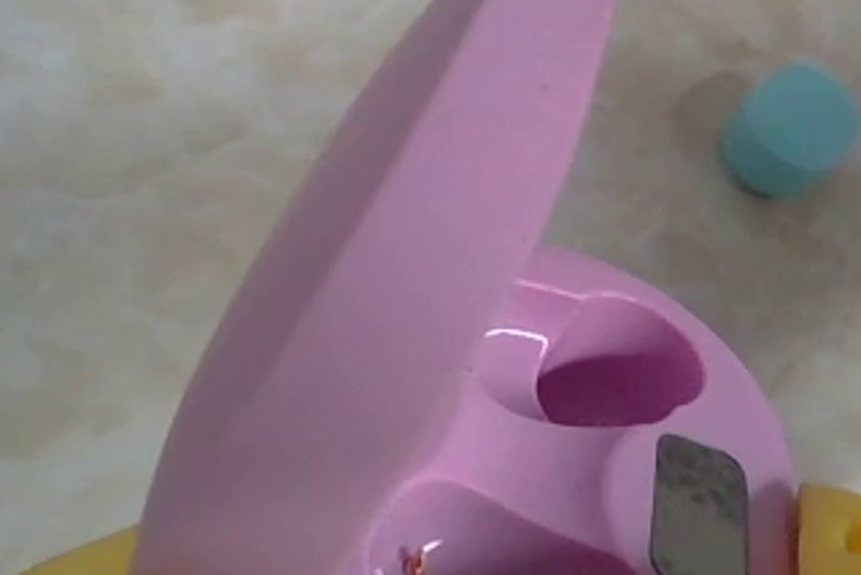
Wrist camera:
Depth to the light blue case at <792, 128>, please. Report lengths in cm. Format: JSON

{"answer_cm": 39.2}

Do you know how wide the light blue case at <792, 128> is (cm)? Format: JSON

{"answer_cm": 4.1}

